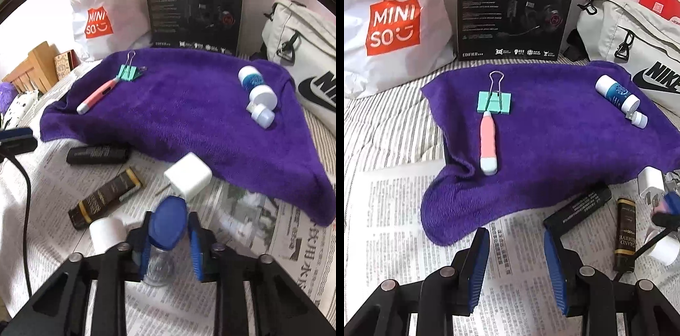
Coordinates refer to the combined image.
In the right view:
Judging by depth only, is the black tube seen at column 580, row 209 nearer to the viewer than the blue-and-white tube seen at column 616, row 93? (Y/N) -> Y
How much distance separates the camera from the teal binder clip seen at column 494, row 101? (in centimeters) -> Looks like 24.6 centimeters.
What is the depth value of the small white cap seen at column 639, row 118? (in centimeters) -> About 25.6 centimeters from the camera.
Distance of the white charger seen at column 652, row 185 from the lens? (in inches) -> Somewhere near 7.2 inches.
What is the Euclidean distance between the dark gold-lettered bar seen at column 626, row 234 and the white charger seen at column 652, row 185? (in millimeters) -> Roughly 68 millimeters in a straight line.
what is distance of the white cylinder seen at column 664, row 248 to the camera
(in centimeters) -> Approximately 13.6 centimeters.
